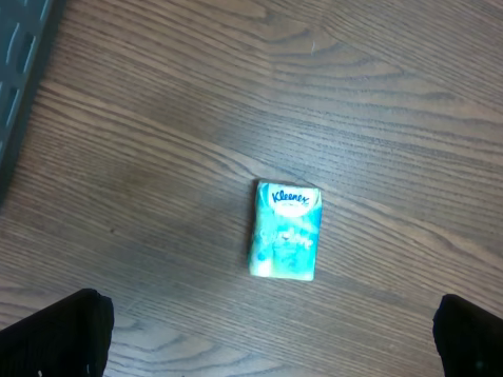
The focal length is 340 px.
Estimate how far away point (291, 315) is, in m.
0.303
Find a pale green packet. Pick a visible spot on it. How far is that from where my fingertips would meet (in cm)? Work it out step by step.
Where the fingertips would meet: pixel (266, 309), depth ~ 9.5 cm
Pale green packet: pixel (288, 204), depth ~ 26.8 cm
Ahead = object depth - fingertip depth = 26.8 - 9.5 = 17.3 cm
Right of the fingertips ~ 1.5 cm
Down from the fingertips ~ -2.1 cm
Total distance = sqrt(ahead**2 + right**2 + down**2) = sqrt(17.3**2 + 1.5**2 + (-2.1)**2) = 17.5 cm
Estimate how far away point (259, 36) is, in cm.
28.6
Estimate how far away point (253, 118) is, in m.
0.289
